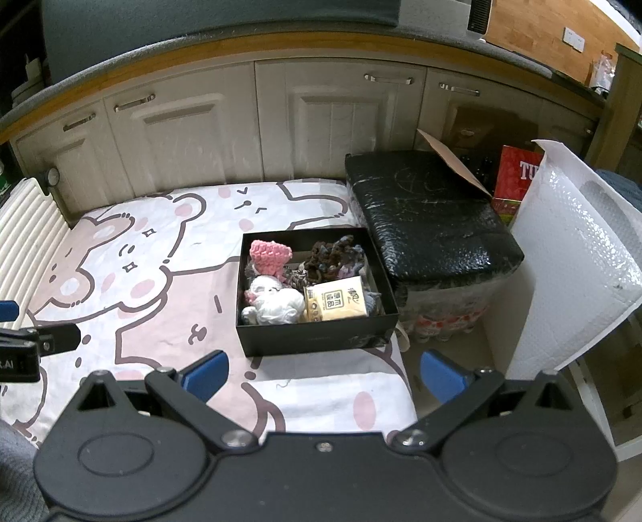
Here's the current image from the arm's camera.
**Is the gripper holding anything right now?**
No, its jaws are open and nothing is held between them.

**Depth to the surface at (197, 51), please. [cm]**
Roughly 39.1 cm.

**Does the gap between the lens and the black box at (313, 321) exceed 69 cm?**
no

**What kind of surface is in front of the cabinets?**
It is a surface covered with a white, pink and brown cloth printed with cartoon animals.

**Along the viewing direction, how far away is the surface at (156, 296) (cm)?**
44.0 cm or so.

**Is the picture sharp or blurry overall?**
Mostly sharp and clear

